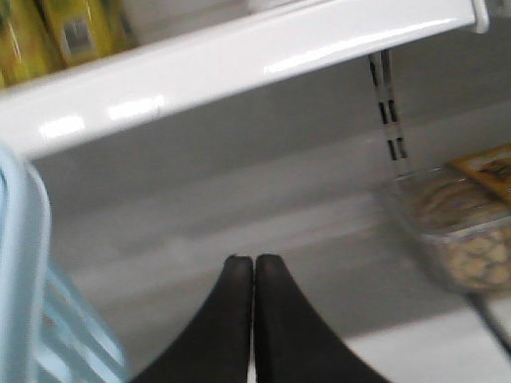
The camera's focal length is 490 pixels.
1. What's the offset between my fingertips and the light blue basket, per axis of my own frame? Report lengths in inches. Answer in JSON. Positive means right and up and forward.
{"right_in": -3, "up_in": -2, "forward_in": 1}
